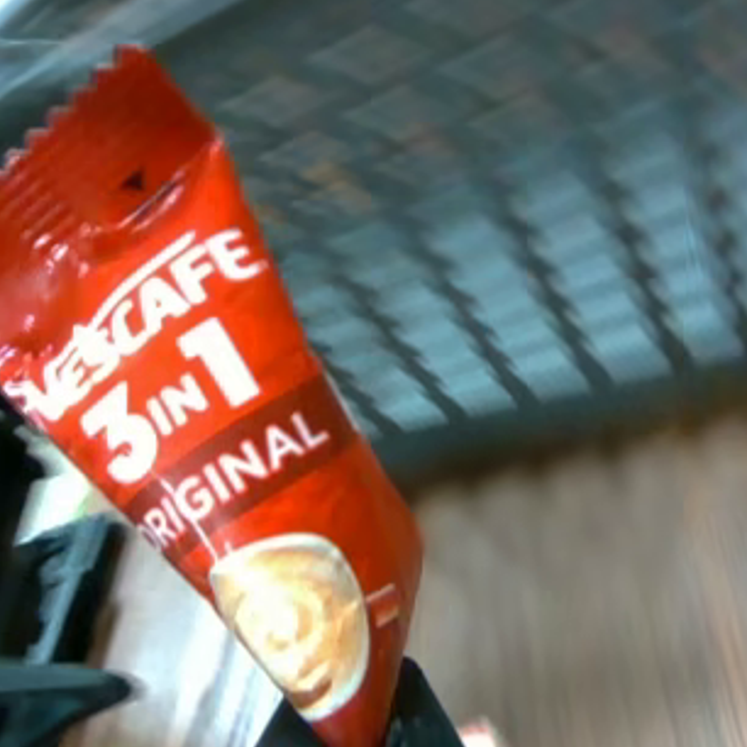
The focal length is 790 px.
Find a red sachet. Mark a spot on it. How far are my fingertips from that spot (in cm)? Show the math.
Where the fingertips would meet: pixel (362, 693), depth ≈ 9.5 cm
Red sachet: pixel (96, 262), depth ≈ 7.5 cm
Forward = object depth − fingertip depth = 7.5 − 9.5 = -2.0 cm
Right of the fingertips ≈ -2.5 cm
Down from the fingertips ≈ -4.8 cm
Distance = √(forward² + right² + down²) = √((-2.0)² + (-2.5)² + (-4.8)²) = 5.8 cm
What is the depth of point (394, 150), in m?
0.280
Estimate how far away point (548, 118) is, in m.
0.268
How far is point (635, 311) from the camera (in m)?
0.338
